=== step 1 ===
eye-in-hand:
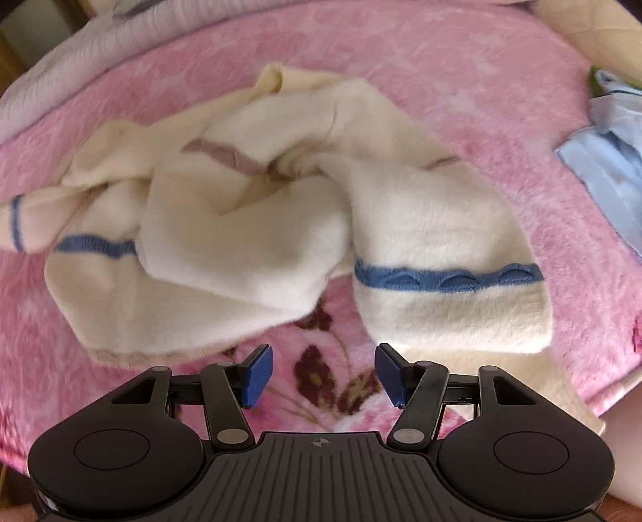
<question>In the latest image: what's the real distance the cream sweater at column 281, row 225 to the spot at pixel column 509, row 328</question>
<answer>About 0.156 m</answer>
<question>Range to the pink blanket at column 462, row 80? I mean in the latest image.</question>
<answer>About 0.331 m</answer>
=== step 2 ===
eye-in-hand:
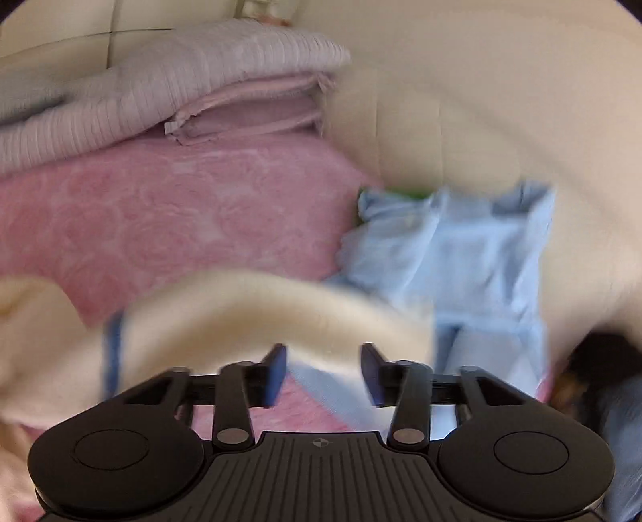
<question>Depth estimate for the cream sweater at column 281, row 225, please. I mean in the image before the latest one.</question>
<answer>About 0.193 m</answer>
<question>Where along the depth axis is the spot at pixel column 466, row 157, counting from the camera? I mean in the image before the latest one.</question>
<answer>About 0.278 m</answer>
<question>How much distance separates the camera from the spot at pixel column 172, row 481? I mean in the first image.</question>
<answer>About 0.040 m</answer>
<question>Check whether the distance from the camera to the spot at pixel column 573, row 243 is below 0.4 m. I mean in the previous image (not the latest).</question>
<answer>Yes</answer>
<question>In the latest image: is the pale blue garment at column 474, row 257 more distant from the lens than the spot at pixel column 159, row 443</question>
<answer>Yes</answer>
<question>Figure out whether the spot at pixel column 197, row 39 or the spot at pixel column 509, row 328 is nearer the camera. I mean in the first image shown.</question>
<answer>The spot at pixel column 509, row 328</answer>
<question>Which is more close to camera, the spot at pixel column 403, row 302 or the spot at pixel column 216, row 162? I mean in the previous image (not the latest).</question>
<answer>The spot at pixel column 403, row 302</answer>
